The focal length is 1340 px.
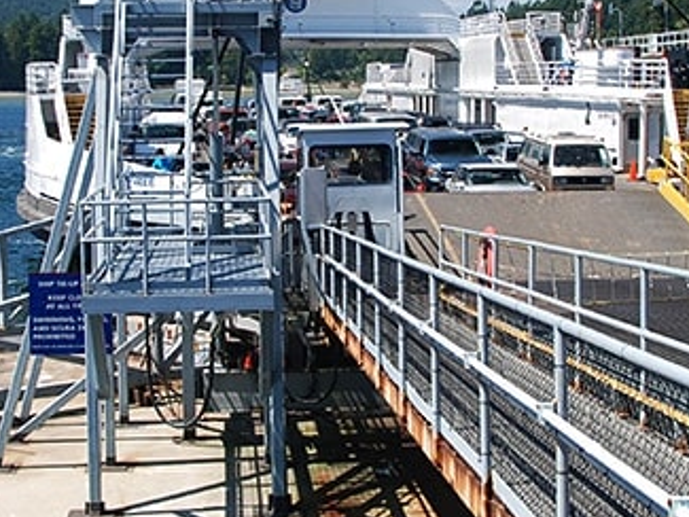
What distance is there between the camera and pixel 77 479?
17.1m

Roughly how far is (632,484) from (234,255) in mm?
11580

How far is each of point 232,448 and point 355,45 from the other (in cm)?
2560

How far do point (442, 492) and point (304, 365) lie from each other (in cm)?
466

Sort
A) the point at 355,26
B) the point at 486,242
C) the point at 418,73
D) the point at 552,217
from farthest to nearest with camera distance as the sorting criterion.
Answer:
1. the point at 418,73
2. the point at 355,26
3. the point at 552,217
4. the point at 486,242

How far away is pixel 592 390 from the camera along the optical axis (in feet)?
38.3

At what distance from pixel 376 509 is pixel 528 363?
5340 millimetres

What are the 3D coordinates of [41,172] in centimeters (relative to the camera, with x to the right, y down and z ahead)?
(-1042, -295, 4564)

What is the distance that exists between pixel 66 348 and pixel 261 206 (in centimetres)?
296

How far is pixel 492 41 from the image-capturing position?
46.0m

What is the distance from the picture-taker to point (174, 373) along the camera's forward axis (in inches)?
878

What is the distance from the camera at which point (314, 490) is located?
17.3 metres

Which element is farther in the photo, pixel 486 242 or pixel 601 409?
pixel 486 242

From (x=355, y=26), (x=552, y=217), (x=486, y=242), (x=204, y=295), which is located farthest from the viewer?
(x=355, y=26)

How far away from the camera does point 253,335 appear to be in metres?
23.1

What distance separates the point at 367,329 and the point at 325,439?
438 cm

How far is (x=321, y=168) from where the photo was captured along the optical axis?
66.4ft

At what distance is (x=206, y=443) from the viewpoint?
18661mm

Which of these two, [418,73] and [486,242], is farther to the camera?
[418,73]

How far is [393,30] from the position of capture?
141ft

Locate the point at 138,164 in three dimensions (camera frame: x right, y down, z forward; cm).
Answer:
(-496, -228, 3206)

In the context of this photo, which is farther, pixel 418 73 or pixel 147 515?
pixel 418 73

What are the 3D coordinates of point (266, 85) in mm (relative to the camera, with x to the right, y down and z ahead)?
(-1034, -2278, 17494)
